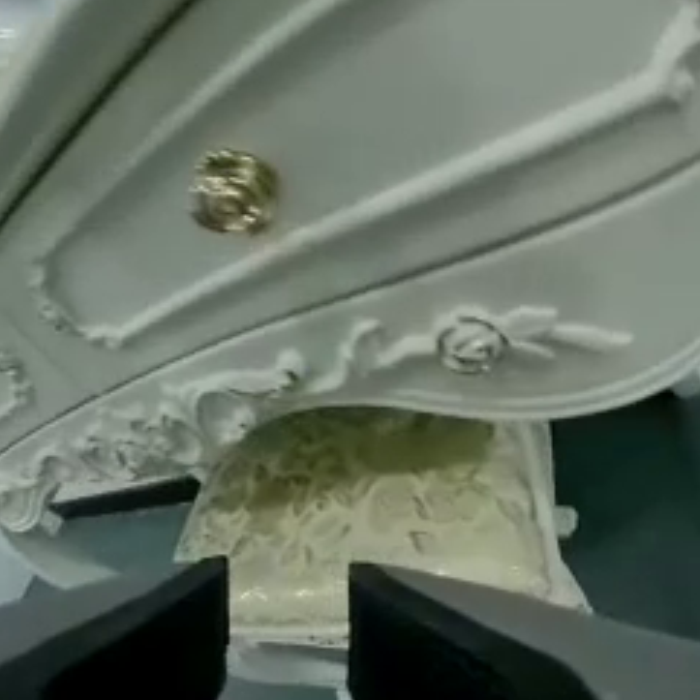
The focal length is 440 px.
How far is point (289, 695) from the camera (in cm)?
64.8
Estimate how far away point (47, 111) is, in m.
0.143
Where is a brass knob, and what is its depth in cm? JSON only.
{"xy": [233, 187], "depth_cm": 13.7}
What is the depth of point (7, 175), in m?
0.170
